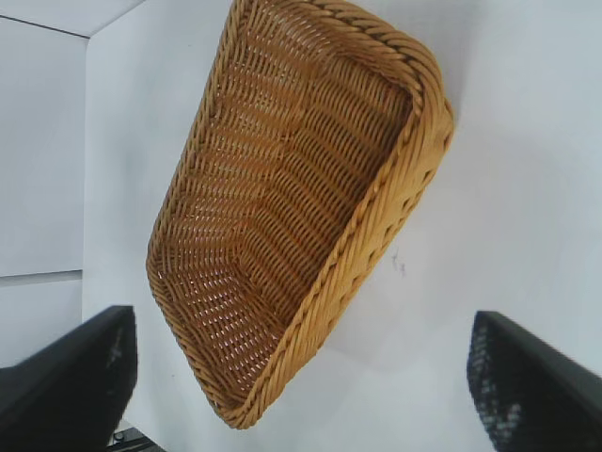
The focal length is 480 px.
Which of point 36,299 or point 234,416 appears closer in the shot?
point 234,416

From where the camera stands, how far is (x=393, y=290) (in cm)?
33.7

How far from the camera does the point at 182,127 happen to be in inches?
21.33

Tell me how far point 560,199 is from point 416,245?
92 millimetres

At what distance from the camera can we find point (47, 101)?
2.383 feet

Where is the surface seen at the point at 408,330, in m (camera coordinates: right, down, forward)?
(0.071, 0.078, 0.327)

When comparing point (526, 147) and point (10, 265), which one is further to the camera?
point (10, 265)

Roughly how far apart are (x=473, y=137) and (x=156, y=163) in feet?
1.293

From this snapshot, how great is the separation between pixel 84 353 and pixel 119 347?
0.051 ft

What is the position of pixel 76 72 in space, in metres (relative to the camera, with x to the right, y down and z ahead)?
(-0.348, -0.220, 0.746)

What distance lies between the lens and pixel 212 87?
1.210 feet

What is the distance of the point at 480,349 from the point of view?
0.382 feet

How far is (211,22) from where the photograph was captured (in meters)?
0.512

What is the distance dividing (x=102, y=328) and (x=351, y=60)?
31.1cm

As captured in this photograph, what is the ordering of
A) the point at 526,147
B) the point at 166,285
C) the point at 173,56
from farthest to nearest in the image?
the point at 173,56 > the point at 166,285 > the point at 526,147

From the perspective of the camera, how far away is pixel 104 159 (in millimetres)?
678

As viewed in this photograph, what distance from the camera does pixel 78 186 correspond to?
761mm

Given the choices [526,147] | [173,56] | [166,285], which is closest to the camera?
[526,147]

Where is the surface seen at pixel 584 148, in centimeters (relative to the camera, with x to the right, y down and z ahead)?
(15.1, -3.6, 26.2)

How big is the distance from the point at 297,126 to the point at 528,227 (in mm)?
199

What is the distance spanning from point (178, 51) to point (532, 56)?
1.313ft

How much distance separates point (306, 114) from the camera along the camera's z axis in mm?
396
